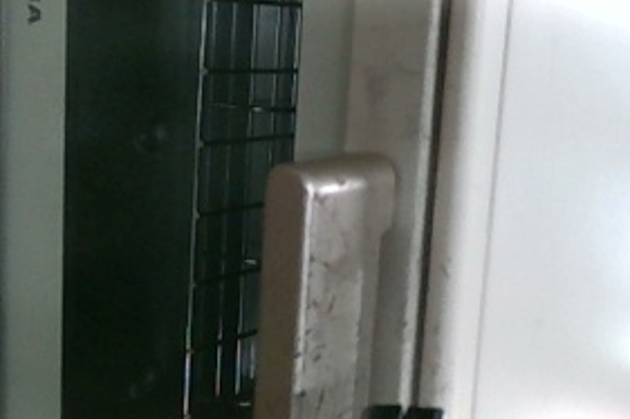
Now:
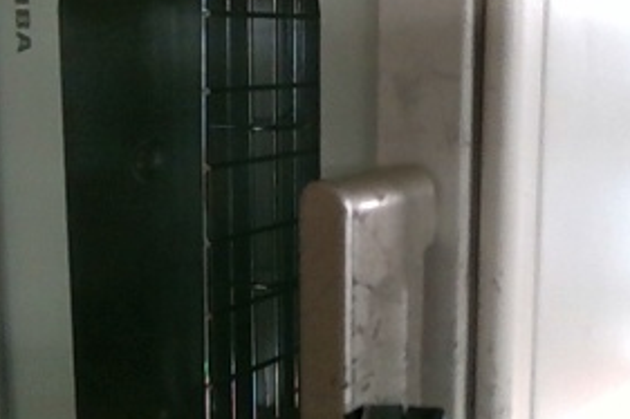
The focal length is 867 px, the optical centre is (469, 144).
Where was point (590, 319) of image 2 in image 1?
[545, 311]
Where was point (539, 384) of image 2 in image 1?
[485, 367]
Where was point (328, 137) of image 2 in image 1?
[302, 122]
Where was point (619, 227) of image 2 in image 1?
[581, 226]
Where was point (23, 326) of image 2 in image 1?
[19, 281]
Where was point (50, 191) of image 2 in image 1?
[51, 156]
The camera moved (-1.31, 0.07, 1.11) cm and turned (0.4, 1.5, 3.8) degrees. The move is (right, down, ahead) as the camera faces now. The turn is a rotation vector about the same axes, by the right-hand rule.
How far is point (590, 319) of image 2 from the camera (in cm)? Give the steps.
In image 1: (545, 311)
Lens distortion: small
Without the rotation = (545, 311) rotated by (-0.4, -1.5, -3.8) degrees = (533, 312)
Parallax in x = 533 - 590 = -57 px
Pixels from centre = 533 - 469 = 64 px
Depth = (focal length * move right - pixels from centre * move ahead) / parallax = (867 * (-1.31) - 64 * 1.11) / (-57) = (-1135.77 - 71.04) / (-57) = -1206.81 / (-57) = 21.2 cm
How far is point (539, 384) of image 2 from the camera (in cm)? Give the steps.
In image 1: (485, 367)
Lens distortion: small
Without the rotation = (485, 367) rotated by (-0.4, -1.5, -3.8) degrees = (477, 373)
Parallax in x = 477 - 539 = -62 px
Pixels from centre = 477 - 469 = 8 px
Depth = (focal length * move right - pixels from centre * move ahead) / parallax = (867 * (-1.31) - 8 * 1.11) / (-62) = (-1135.77 - 8.88) / (-62) = -1144.65 / (-62) = 18.5 cm
